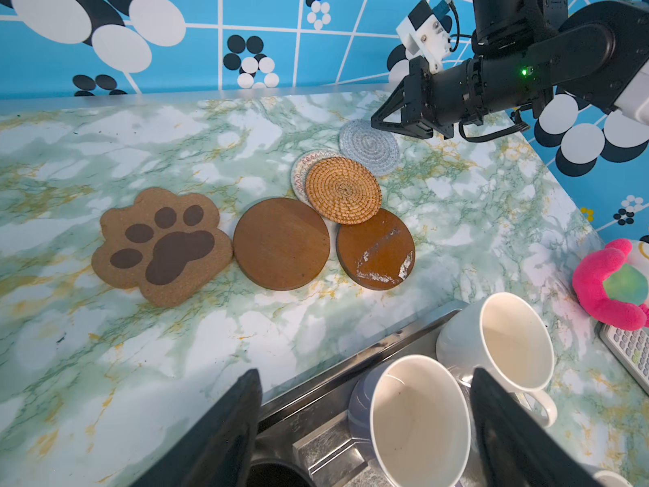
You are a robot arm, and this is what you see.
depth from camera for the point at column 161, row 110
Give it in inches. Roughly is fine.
15 in
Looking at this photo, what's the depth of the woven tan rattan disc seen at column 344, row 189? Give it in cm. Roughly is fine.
38 cm
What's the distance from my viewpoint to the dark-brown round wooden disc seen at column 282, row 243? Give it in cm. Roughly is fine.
33 cm
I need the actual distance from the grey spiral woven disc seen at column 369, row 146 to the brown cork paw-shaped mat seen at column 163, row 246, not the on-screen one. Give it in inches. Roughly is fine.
12 in
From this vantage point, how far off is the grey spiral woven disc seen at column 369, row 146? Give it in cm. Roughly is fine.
43 cm
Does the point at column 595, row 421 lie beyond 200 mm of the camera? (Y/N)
Y
